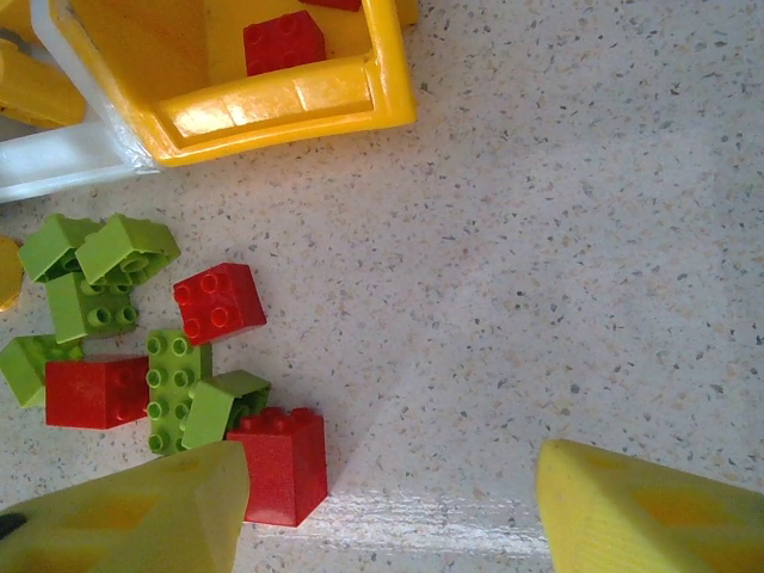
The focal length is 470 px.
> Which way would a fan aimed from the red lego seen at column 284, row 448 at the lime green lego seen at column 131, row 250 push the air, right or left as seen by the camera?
Left.
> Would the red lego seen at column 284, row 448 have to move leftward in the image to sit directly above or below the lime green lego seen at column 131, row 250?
Yes.
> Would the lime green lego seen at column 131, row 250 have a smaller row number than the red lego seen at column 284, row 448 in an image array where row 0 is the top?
Yes.
